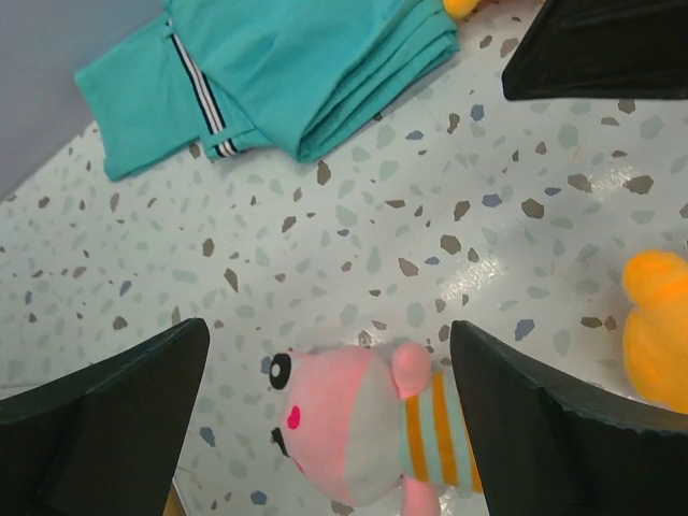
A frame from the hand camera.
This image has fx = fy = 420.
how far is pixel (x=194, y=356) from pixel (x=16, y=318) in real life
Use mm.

~500 mm

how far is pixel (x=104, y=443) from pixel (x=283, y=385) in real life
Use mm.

~239 mm

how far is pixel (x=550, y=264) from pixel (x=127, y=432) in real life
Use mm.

~315 mm

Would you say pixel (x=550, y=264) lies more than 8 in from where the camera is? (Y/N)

Y

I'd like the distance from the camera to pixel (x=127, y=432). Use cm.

Approximately 9.4 cm.

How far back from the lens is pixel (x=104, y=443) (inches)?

Roughly 3.4 in from the viewpoint.

